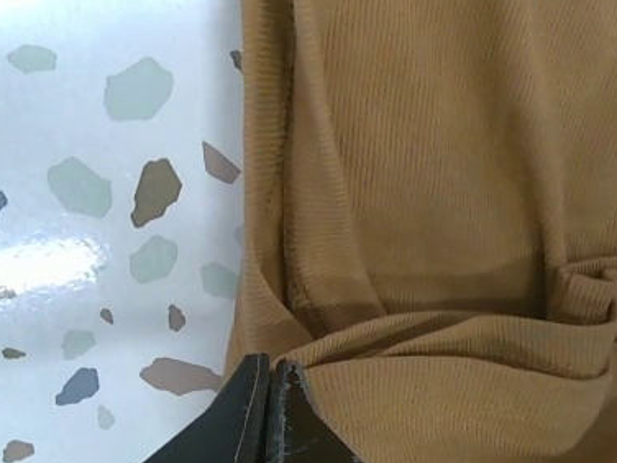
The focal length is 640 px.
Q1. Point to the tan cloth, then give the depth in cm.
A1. column 494, row 112, 18.5 cm

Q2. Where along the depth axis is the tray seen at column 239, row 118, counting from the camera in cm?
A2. tray not visible

